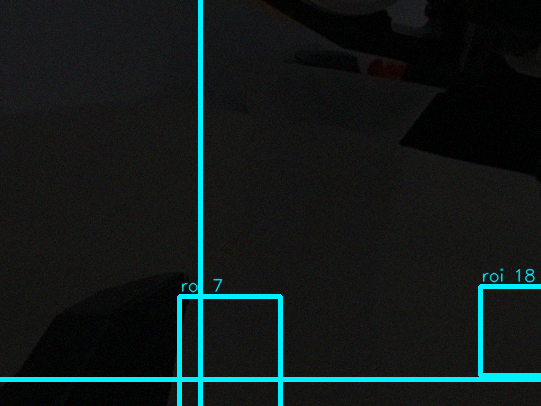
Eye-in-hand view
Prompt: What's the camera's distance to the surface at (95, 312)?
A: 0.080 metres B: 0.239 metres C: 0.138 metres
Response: A: 0.080 metres

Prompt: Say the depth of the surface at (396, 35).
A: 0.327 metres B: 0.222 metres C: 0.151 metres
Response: B: 0.222 metres

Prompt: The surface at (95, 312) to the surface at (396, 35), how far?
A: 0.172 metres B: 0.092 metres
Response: A: 0.172 metres

